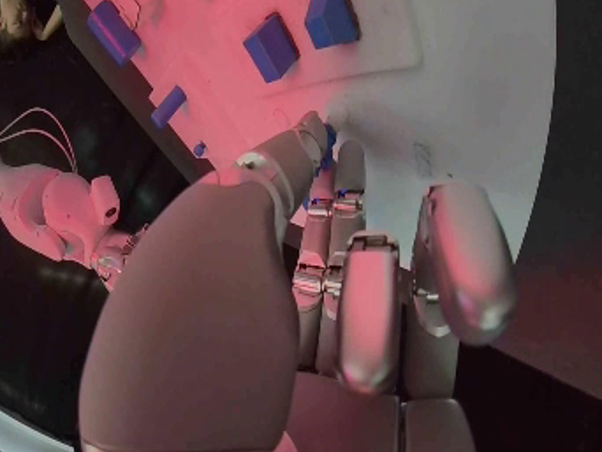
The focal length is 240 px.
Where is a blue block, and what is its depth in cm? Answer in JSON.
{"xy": [271, 46], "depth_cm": 10.1}
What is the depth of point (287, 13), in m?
0.094
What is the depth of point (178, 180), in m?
0.994
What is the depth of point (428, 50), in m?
0.071
